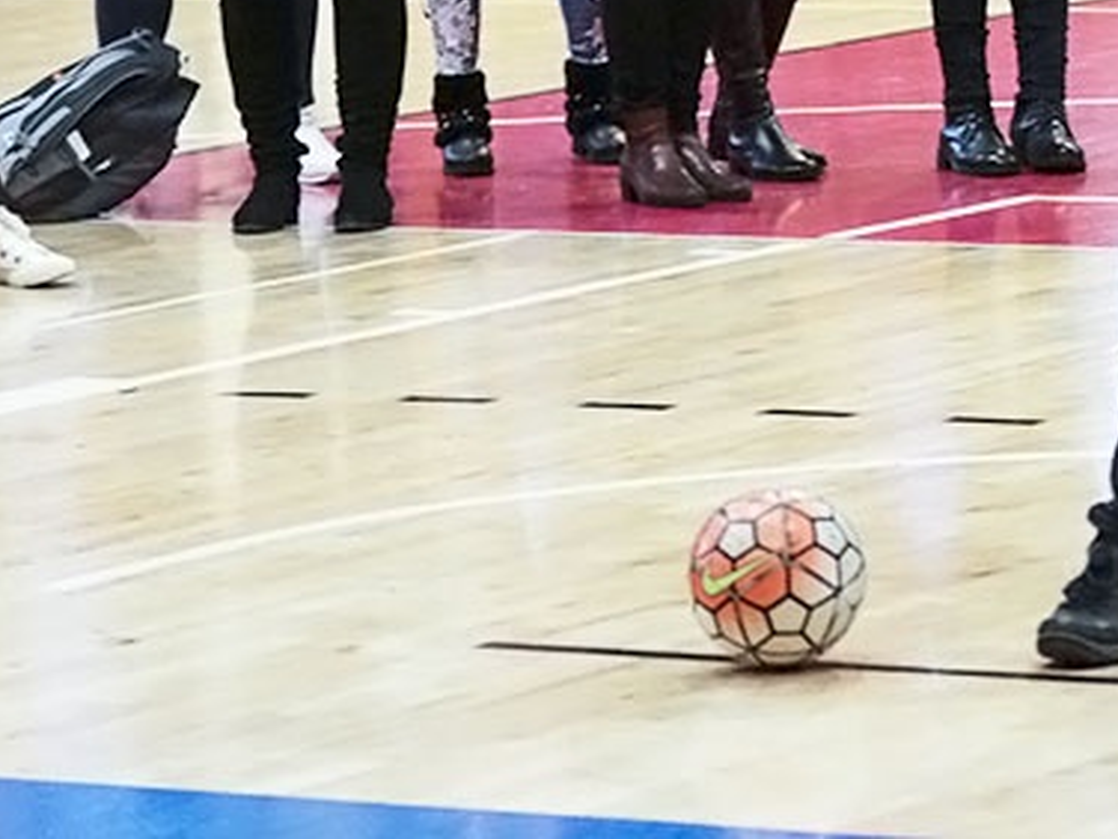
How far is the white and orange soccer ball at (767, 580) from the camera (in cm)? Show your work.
Opposite edges: (688, 577), (866, 577)
Actual size ~ 21.6 cm
Size in pixels = 866 - 688 = 178 px
Focal length ~ 4520 px
Distance from the camera = focal length * actual size / size in pixels = 4520 * 21.6 / 178 = 548.5 cm
